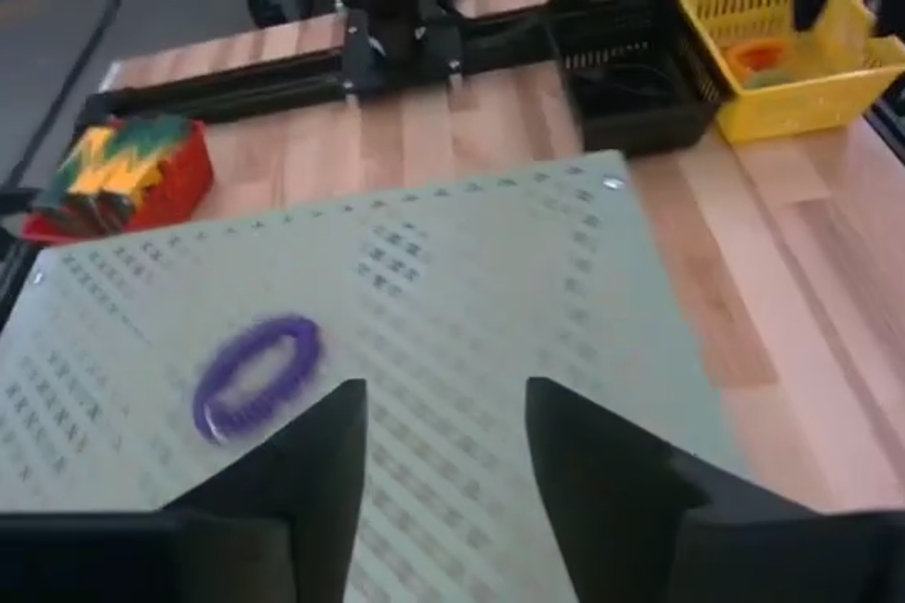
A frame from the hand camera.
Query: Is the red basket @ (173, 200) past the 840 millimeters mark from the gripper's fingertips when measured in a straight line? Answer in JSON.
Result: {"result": false}
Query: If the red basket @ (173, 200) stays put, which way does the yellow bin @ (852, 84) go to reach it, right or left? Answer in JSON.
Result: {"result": "left"}
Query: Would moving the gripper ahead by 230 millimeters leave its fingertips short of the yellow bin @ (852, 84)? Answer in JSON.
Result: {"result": true}
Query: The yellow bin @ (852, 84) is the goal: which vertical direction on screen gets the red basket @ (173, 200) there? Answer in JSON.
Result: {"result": "up"}
